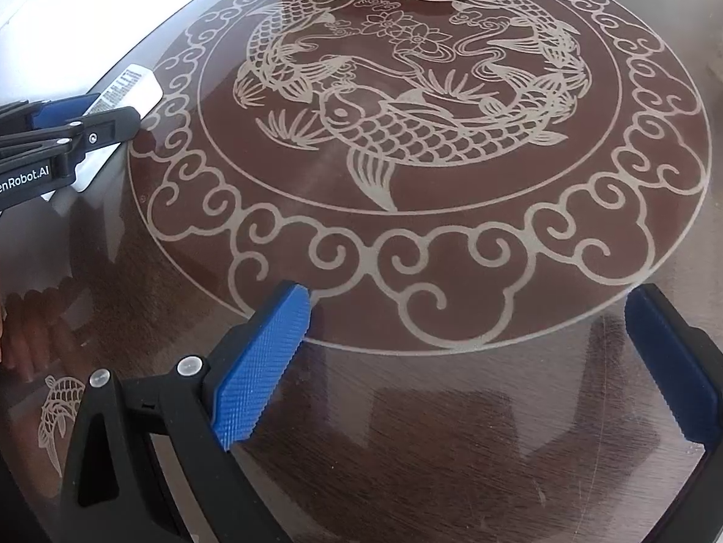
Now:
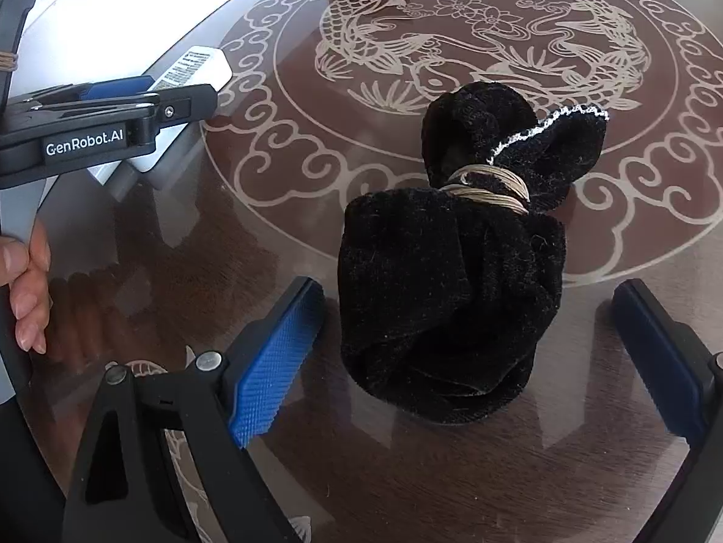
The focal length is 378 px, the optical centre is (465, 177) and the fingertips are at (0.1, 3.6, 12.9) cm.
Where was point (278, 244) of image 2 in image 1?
[176, 281]
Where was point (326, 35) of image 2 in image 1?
[250, 55]
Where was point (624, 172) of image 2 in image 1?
[530, 222]
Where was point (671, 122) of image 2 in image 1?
[602, 159]
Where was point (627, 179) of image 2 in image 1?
[533, 231]
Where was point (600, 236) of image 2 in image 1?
[488, 298]
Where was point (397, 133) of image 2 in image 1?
[292, 169]
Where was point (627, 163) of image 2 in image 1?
[536, 210]
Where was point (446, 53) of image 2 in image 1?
[360, 78]
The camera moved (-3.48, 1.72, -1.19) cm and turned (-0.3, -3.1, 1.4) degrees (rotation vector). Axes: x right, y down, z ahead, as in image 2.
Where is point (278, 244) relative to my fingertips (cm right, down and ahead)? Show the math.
Same point in image 1: (176, 281)
Lens distortion: too large to triangulate
Estimated depth ≈ 12.9 cm
Right of the camera ≈ -7.1 cm
Down from the camera ≈ 2.5 cm
From the fingertips = (right, down, depth) − fingertips = (-7.1, 2.5, 12.9) − (0.1, 3.6, 12.9) = (-7.2, -1.1, 0.0) cm
If I closed now, would that point be between the fingertips? no
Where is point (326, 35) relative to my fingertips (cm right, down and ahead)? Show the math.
Same point in image 1: (250, 55)
Lens distortion: too large to triangulate
Estimated depth ≈ 21.4 cm
Right of the camera ≈ -8.7 cm
Down from the camera ≈ -9.0 cm
From the fingertips = (right, down, depth) − fingertips = (-8.7, -9.0, 21.4) − (0.1, 3.6, 12.9) = (-8.8, -12.6, 8.5) cm
If I closed now, would that point be between the fingertips? no
